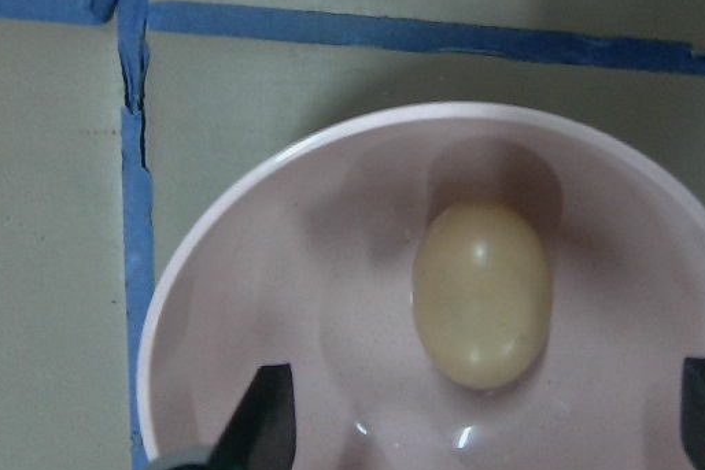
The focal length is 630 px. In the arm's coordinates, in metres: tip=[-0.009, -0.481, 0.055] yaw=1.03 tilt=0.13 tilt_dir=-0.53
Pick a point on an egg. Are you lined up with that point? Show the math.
Egg: at (482, 271)
Going straight down, the gripper lands at: (476, 336)
Offset right in the picture: about 0.002 m
Offset up in the picture: about 0.018 m
Picture right, in the arm's axes = (cos(yaw), sin(yaw)) = (cos(1.03), sin(1.03)) = (0.515, 0.857)
Picture up, in the arm's axes = (-sin(yaw), cos(yaw)) = (-0.857, 0.515)
Move = offset right * picture right + offset up * picture up = 0.002 * (0.515, 0.857) + 0.018 * (-0.857, 0.515) = (-0.014, 0.011) m
Goal = tip + move = (-0.009, -0.481) + (-0.014, 0.011) = (-0.023, -0.470) m
Distance to move = sqrt((-0.014)^2 + 0.011^2) = 0.018 m
Lined up (within 0.02 m)? 0.018 < 0.02, so yes
